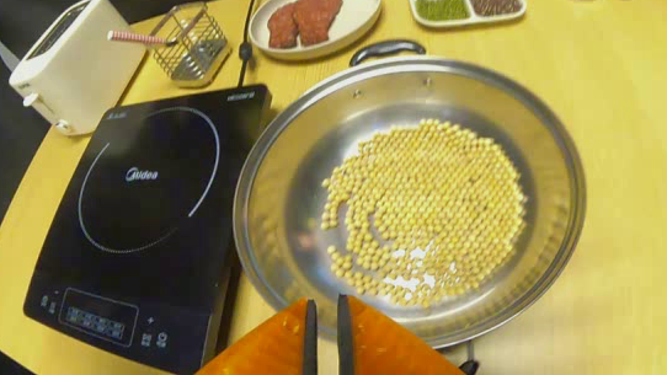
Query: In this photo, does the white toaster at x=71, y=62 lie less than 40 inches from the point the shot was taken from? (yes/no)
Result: yes
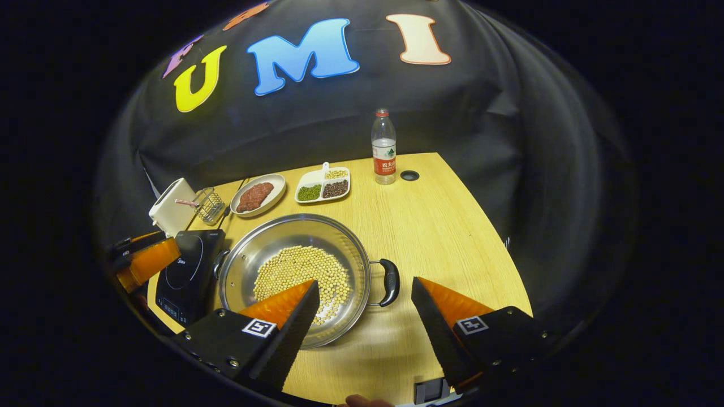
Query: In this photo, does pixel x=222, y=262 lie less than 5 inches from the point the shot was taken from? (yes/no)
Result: no
